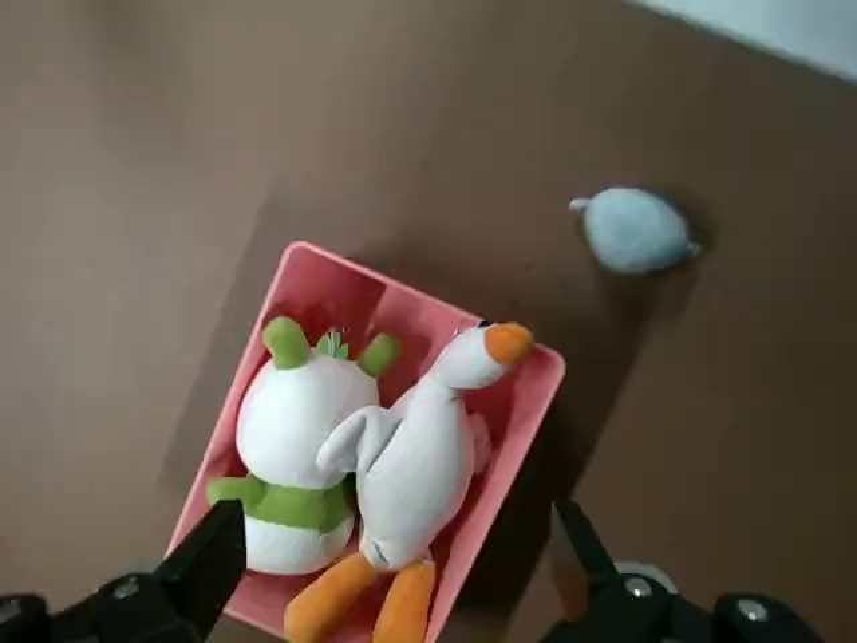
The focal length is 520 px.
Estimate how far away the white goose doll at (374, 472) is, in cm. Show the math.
Physical size ≈ 13.4 cm
Edge pixels: (318, 451), (460, 504)
Apparent size = √((460 − 318)² + (504 − 451)²) = 152 px
Distance from the camera = focal length × physical size / apparent size = 520 × 13.4 / 152 = 45.8 cm
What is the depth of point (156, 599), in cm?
9.3
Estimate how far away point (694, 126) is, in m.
0.475
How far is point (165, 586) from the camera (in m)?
0.103
